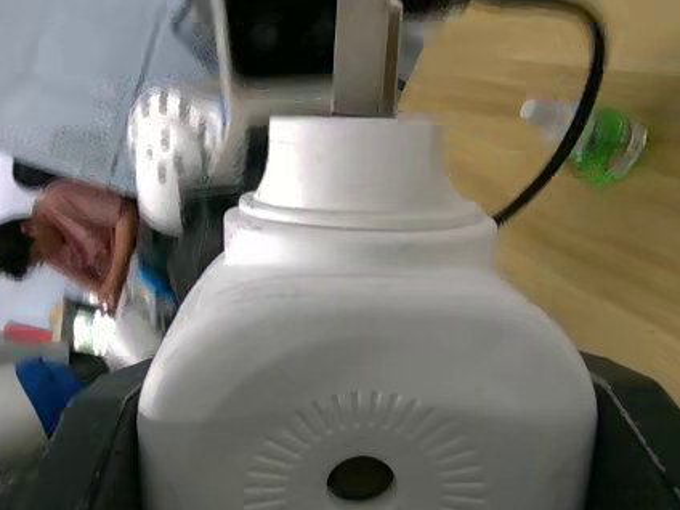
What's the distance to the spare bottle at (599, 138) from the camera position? 0.386 m
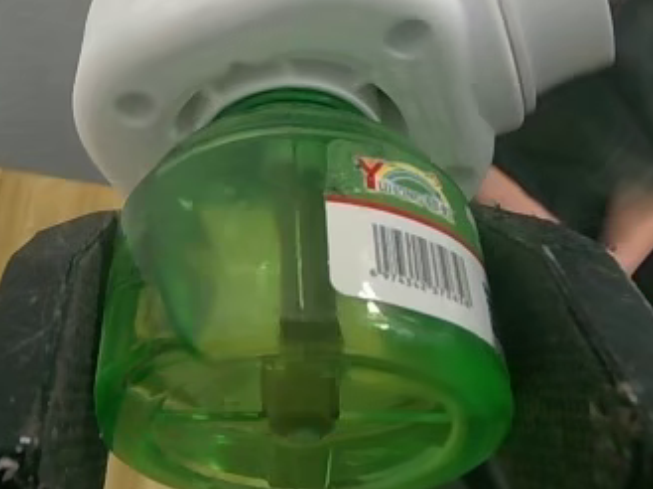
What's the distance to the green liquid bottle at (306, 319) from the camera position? 0.065 m
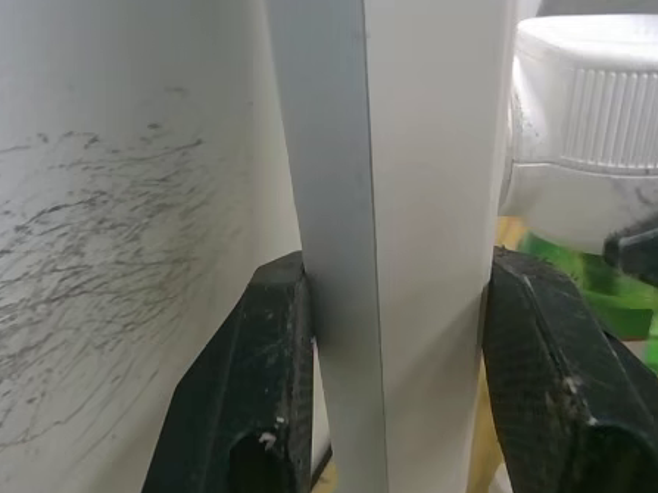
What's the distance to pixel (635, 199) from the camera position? 0.098 m
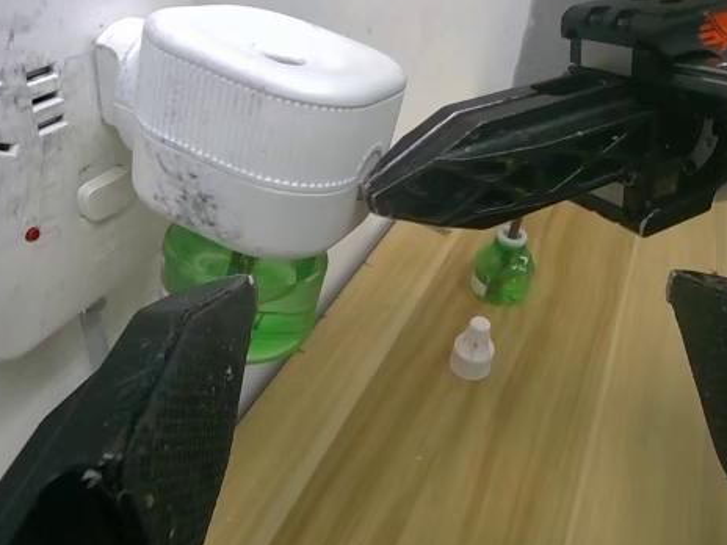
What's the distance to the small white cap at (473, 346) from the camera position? 0.374 m
